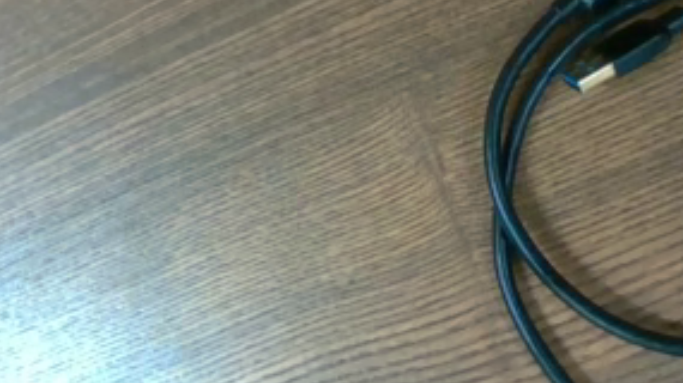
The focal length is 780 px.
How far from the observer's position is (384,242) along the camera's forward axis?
258 mm

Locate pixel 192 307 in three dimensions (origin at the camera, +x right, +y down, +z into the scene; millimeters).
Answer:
(-51, 39, 275)

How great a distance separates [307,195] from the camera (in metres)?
0.27

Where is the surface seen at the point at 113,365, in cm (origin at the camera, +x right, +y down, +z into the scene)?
(-7.9, 6.0, 28.2)

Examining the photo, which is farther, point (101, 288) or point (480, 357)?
point (101, 288)

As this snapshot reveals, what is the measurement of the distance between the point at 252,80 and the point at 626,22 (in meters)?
0.13

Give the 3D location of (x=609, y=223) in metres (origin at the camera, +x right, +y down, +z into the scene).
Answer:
(0.083, 0.010, 0.239)

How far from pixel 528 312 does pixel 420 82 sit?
82 mm

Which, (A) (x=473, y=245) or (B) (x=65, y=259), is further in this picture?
(B) (x=65, y=259)

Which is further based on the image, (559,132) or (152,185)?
(152,185)

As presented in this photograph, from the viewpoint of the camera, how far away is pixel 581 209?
0.792 ft

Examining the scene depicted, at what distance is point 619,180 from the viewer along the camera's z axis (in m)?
0.24

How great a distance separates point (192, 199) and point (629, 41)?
15.6cm

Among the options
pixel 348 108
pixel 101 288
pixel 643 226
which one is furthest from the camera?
pixel 101 288

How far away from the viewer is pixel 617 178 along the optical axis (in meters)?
0.24

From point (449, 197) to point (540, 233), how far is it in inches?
1.21

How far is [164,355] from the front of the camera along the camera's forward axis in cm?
27.7

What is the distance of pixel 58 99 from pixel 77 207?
0.140 ft

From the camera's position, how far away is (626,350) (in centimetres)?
23.5

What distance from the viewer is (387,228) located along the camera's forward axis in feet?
0.85

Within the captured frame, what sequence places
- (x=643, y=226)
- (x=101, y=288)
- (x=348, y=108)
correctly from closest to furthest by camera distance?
1. (x=643, y=226)
2. (x=348, y=108)
3. (x=101, y=288)

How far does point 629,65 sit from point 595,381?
0.10 meters

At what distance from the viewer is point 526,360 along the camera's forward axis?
9.59 inches
